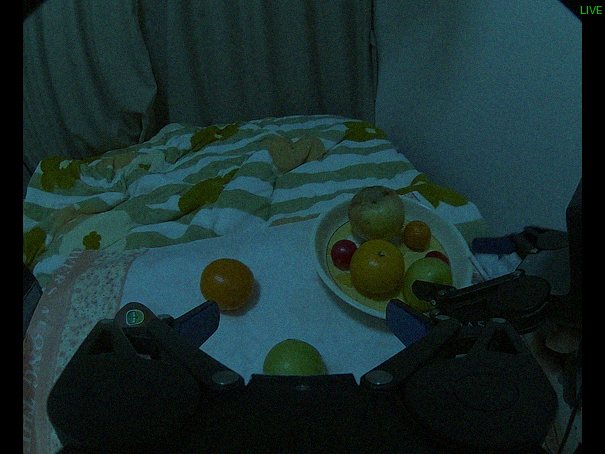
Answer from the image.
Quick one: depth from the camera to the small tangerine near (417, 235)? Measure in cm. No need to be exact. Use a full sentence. The distance from the camera to the small tangerine near (417, 235) is 31 cm.
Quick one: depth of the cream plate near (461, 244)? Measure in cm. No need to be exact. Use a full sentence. Seen from the camera, the cream plate near (461, 244) lies at a depth of 29 cm.
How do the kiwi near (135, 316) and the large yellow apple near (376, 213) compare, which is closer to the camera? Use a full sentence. Out of the kiwi near (135, 316) and the large yellow apple near (376, 213), closest to the camera is the kiwi.
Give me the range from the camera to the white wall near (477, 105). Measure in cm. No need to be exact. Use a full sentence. From where the picture was taken, the white wall near (477, 105) is about 60 cm away.
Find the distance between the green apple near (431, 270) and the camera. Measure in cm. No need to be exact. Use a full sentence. Looking through the camera, the green apple near (431, 270) is about 24 cm away.
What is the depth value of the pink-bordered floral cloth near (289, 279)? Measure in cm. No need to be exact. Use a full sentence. Looking through the camera, the pink-bordered floral cloth near (289, 279) is about 30 cm away.
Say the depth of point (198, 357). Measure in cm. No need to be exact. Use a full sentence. In camera coordinates, point (198, 357) has a depth of 7 cm.
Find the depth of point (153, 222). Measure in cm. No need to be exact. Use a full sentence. The range from the camera to point (153, 222) is 65 cm.
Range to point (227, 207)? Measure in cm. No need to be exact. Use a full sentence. The camera is separated from point (227, 207) by 61 cm.
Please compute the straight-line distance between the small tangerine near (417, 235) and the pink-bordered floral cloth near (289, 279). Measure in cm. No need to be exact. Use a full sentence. The distance of the small tangerine near (417, 235) from the pink-bordered floral cloth near (289, 279) is about 17 cm.
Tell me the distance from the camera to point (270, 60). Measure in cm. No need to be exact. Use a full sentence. In camera coordinates, point (270, 60) has a depth of 105 cm.
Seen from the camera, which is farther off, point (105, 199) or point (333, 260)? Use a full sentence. Between point (105, 199) and point (333, 260), the greater distance from the camera belongs to point (105, 199).
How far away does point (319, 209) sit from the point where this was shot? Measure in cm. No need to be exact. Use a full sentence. The camera depth at point (319, 209) is 64 cm.
